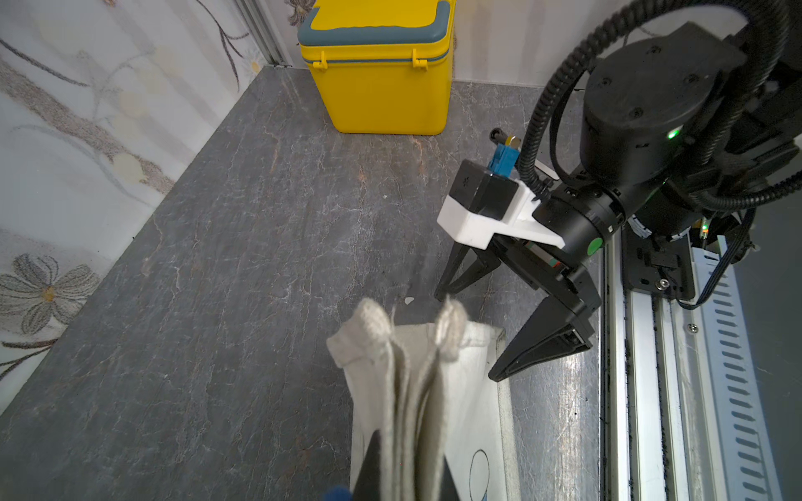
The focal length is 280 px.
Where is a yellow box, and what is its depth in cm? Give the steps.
Position in the image: (377, 51)
Edge pixels: (307, 63), (452, 67)
Apparent size = sqrt((452 - 307)^2 + (67 - 63)^2) = 145 px
Actual size: about 19.6 cm
Depth = focal length * actual size / apparent size = 280 * 19.6 / 145 = 37.8 cm
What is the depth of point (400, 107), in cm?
42.2
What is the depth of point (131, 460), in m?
0.319
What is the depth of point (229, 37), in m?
0.547
